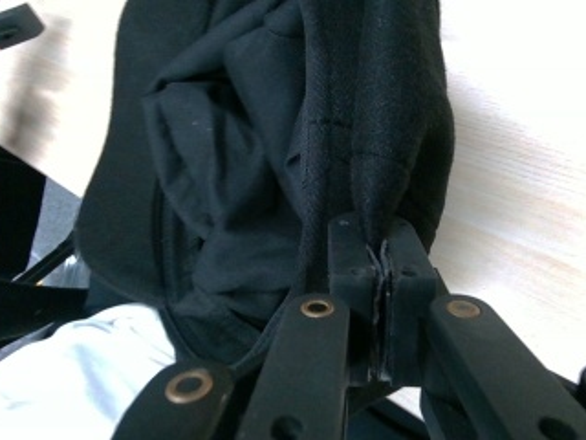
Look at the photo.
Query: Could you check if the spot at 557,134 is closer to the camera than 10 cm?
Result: no
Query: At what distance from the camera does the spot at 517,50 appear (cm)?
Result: 18.6 cm
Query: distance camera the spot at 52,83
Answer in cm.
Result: 43.3 cm
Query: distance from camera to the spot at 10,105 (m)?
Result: 0.485 m
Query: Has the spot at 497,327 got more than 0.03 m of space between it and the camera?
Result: yes
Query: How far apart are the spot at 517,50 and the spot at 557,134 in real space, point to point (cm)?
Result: 4.7 cm
